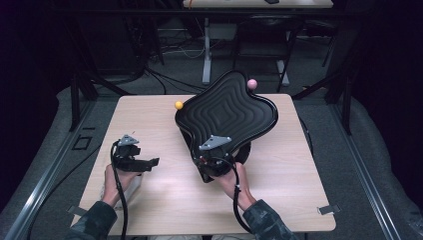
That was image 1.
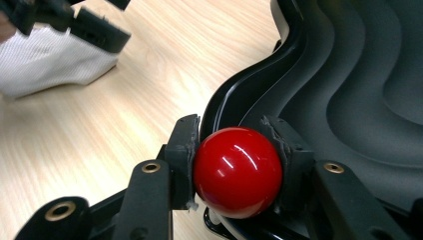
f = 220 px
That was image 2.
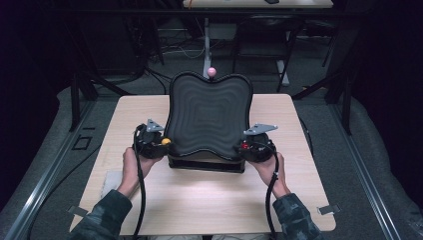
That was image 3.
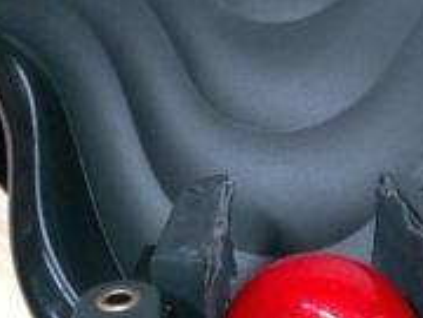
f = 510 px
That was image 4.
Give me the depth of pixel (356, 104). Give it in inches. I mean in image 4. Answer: About 5.5 inches.
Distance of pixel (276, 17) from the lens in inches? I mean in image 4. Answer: Maybe 6.5 inches.
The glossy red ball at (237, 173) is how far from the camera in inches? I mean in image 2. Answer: About 2.9 inches.
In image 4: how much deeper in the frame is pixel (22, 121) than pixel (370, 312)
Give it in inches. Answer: Pixel (22, 121) sits 2.8 inches further back.
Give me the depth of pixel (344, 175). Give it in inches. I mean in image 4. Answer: Pixel (344, 175) sits about 5.1 inches away.
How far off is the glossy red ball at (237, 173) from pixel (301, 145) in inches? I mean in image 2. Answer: It's about 1.0 inches.
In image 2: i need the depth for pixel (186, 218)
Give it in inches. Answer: Close to 7.7 inches.
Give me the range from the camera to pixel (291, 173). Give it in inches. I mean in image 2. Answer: Depth: 3.0 inches.
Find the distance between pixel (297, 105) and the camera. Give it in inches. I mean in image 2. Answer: Close to 5.5 inches.
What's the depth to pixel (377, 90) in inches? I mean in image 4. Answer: 5.5 inches from the camera.
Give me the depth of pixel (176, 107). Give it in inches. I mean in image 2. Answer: About 10.2 inches.
